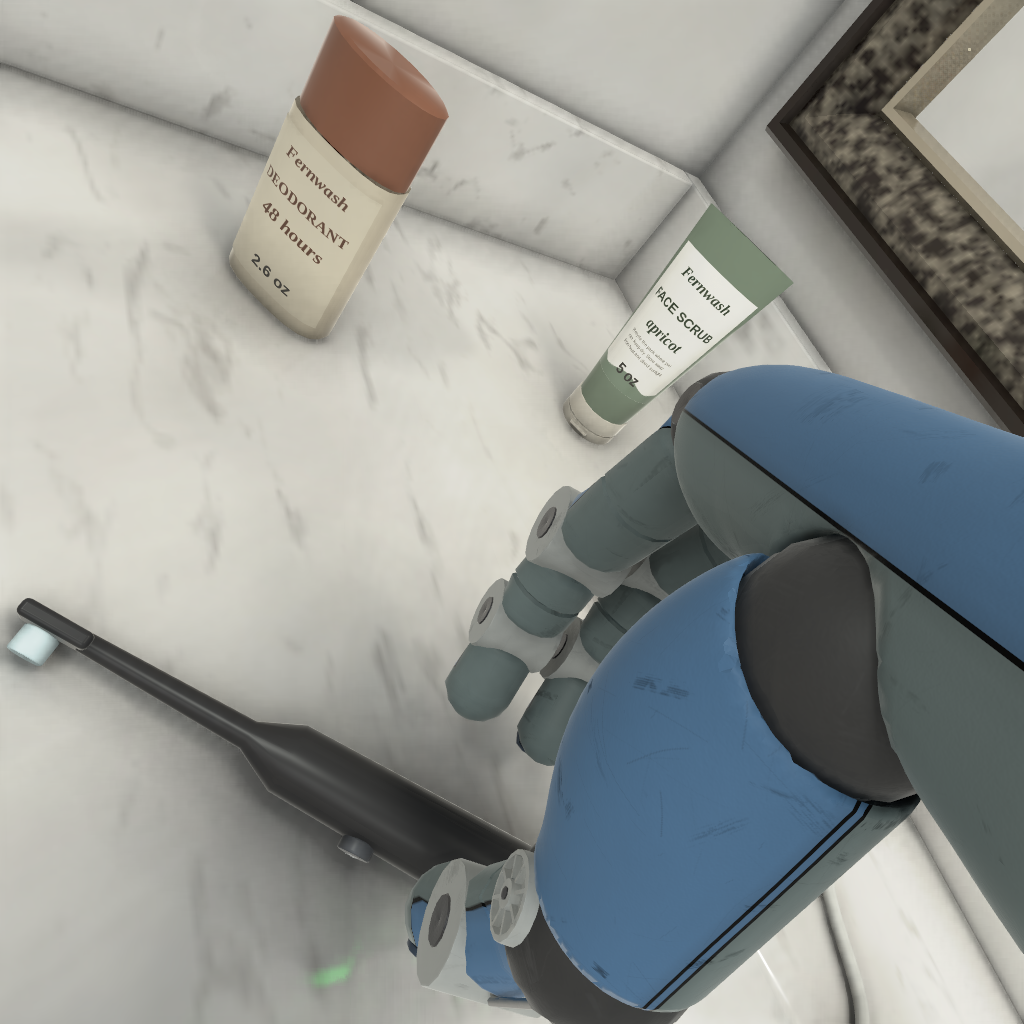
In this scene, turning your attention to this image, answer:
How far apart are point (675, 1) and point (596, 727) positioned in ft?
1.782

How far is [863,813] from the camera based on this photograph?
11.0cm

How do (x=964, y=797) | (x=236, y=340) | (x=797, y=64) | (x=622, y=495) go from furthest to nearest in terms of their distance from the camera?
1. (x=797, y=64)
2. (x=236, y=340)
3. (x=622, y=495)
4. (x=964, y=797)

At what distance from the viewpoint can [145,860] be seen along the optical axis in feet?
0.787

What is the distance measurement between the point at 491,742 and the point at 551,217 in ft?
1.388

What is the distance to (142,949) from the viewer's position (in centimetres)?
22.7

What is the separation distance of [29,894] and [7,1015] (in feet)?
0.093

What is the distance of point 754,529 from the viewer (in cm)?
14.1

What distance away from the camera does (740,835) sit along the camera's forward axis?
114mm

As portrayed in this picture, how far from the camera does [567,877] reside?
0.136 m

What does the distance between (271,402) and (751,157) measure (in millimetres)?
433

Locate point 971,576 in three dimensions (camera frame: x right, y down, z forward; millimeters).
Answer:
(52, 7, 91)

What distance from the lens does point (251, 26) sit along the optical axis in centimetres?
43.7

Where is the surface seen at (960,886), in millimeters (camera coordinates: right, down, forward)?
(245, 205, 442)

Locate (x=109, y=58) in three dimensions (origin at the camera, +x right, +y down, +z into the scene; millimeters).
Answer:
(-213, -240, 429)

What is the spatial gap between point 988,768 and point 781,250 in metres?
0.567

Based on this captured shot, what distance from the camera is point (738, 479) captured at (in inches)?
5.91

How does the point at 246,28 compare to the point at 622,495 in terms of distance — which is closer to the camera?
the point at 622,495

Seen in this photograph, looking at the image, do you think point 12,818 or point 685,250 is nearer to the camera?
point 12,818

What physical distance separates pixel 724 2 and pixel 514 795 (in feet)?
1.688

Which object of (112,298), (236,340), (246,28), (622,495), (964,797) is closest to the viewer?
(964,797)

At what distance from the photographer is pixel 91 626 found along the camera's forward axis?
10.70 inches

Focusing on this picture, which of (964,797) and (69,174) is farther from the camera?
(69,174)
